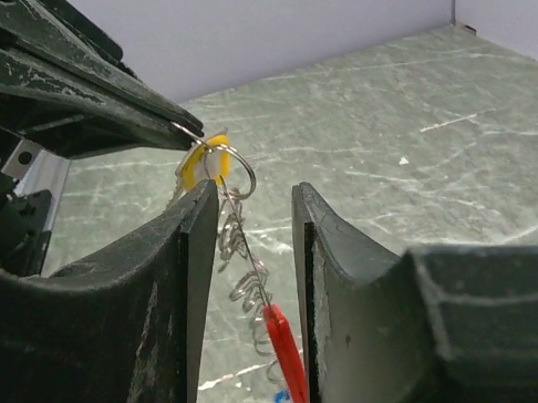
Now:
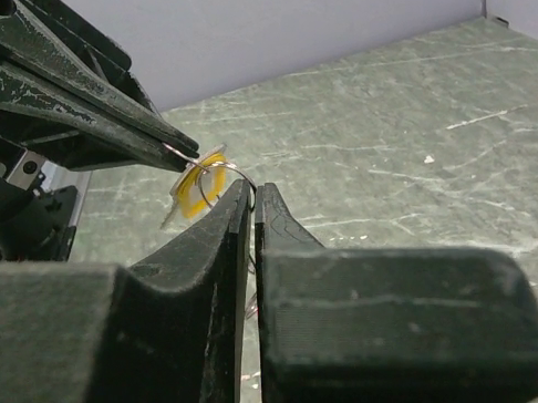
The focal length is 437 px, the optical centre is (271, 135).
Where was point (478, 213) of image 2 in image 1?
[451, 211]
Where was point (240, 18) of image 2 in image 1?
[218, 22]
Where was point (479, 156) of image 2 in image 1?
[451, 157]
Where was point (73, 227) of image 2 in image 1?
[48, 232]
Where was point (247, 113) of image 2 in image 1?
[224, 116]
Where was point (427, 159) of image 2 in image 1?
[402, 161]
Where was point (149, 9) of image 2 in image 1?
[126, 12]
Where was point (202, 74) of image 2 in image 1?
[178, 78]
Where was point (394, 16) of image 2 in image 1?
[368, 22]
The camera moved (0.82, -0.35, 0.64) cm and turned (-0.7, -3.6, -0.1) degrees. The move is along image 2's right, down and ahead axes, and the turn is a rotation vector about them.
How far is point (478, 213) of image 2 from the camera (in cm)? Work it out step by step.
Match in image 1: (451, 211)
Lens distortion: small
Without the rotation = (451, 211) rotated by (0.7, 3.6, 0.1) degrees = (483, 208)
Shift in x = 483 - 478 = 5 px, too small to triangulate
Depth by eye ≈ 42.0 cm
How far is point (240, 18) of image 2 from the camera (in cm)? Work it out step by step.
Match in image 1: (218, 22)
Lens distortion: small
Without the rotation = (218, 22) rotated by (0.7, 3.6, 0.1) degrees = (246, 17)
Shift in x = 246 - 240 = 6 px, too small to triangulate
Depth by eye ≈ 72.9 cm
